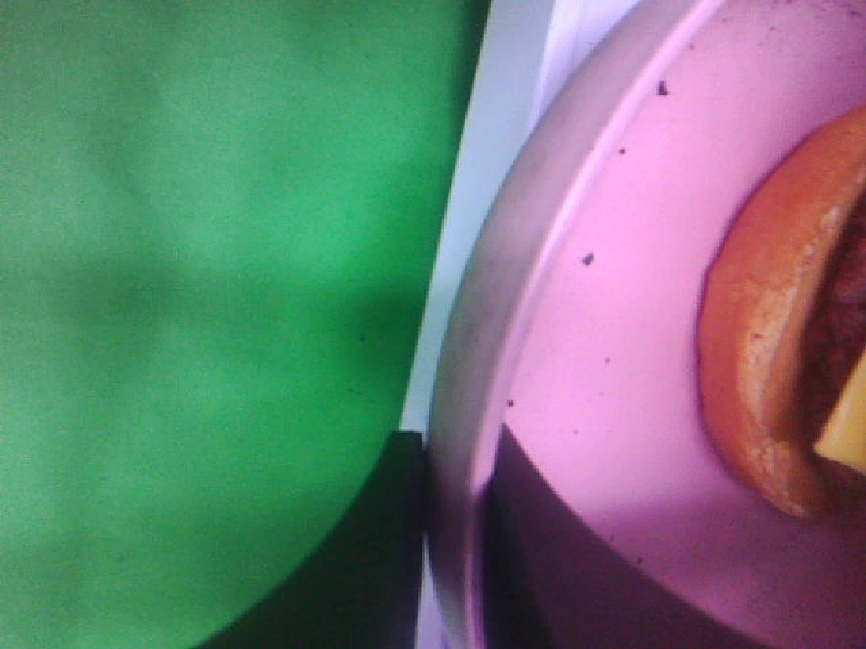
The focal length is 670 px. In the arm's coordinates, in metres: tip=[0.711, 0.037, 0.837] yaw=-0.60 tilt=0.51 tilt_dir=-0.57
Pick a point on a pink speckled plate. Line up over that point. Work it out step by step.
Pink speckled plate: at (573, 321)
Spot straight below the gripper: (286, 340)
Error right in the image ≈ 0.023 m
Error up in the image ≈ 0.033 m
Image right, in the arm's axes = (cos(yaw), sin(yaw)) = (cos(-0.60), sin(-0.60)) = (0.825, -0.565)
Image up, in the arm's axes = (-sin(yaw), cos(yaw)) = (0.565, 0.825)
Move = error right · image right + error up · image up = 0.023 · (0.825, -0.565) + 0.033 · (0.565, 0.825) = (0.038, 0.014) m
New position = tip + move = (0.711, 0.037) + (0.038, 0.014) = (0.749, 0.051) m
Length of the move = √(0.038² + 0.014²) = 0.040 m
Already lined up (within 0.02 m)? 0.040 ≥ 0.02, so no
